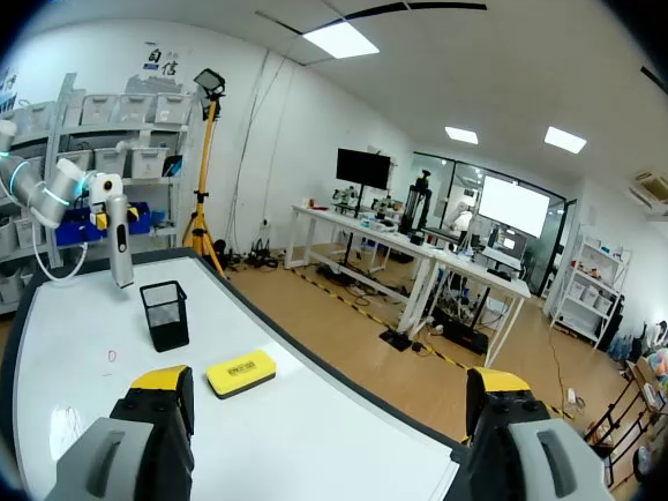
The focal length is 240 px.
If I'm looking through this camera, how far away is the surface at 226,253? A rough figure will do. Answer in a sentence. Answer: In this image, the depth of the surface at 226,253 is roughly 9 feet.
What depth would a depth sensor at the camera report for the surface at 260,232? A rough figure will do. Answer in a sentence. Answer: Seen from the camera, the surface at 260,232 lies at a depth of 10 feet.
Is the surface at 413,163 farther from the camera than the surface at 324,470, or is it the other way around? Answer in a sentence. Answer: Checking the surface at 413,163 against the surface at 324,470, the farther from the camera turns out to be the surface at 413,163.
Depth-wise, which is further back, the surface at 237,191 or the surface at 128,334? Answer in a sentence. Answer: Between the surface at 237,191 and the surface at 128,334, the more distant from the lens is the surface at 237,191.
How far back from the lens is the surface at 310,293? A rough figure will do. Answer in a sentence. Answer: Along the camera's viewing axis, the surface at 310,293 is 8 feet out.
Compute the norm of the vector from the surface at 226,253 to the surface at 260,232. A rough figure will do. Answer in a sentence. Answer: The direct distance between the surface at 226,253 and the surface at 260,232 works out to 2 feet.
Please determine how far apart the surface at 413,163 and the surface at 237,191 are. A rough figure will do. Answer in a sentence. Answer: Between the surface at 413,163 and the surface at 237,191, the distance is 16 feet.
